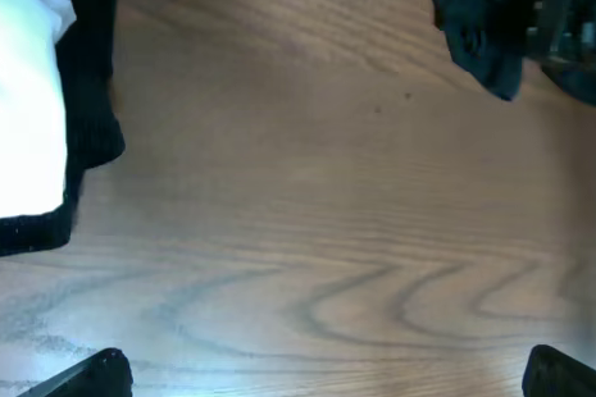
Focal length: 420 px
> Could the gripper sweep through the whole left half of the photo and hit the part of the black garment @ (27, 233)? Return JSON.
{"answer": "yes"}
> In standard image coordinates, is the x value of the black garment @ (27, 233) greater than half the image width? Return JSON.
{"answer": "no"}
